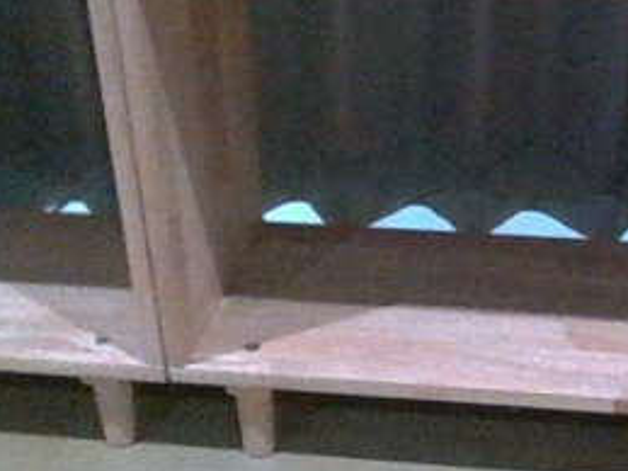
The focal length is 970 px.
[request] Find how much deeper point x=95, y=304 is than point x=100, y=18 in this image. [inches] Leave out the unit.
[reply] 10
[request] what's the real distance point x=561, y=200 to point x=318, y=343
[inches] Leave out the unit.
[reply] 12
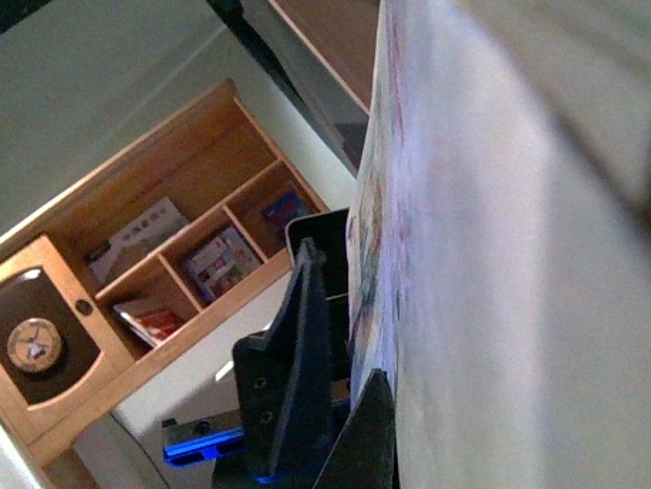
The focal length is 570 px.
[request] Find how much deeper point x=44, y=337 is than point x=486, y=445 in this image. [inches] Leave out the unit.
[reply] 63
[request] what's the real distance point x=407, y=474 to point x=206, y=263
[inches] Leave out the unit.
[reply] 71
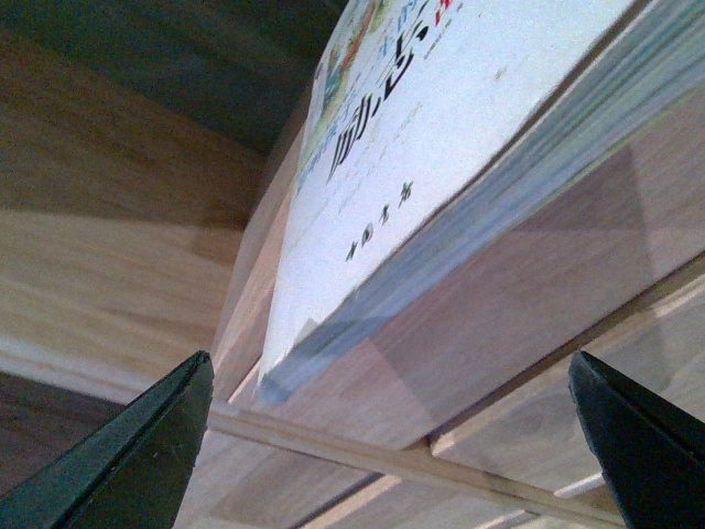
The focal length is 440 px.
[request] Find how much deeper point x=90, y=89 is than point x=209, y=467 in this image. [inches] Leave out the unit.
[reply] 3
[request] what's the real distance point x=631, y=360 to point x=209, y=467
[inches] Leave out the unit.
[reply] 11
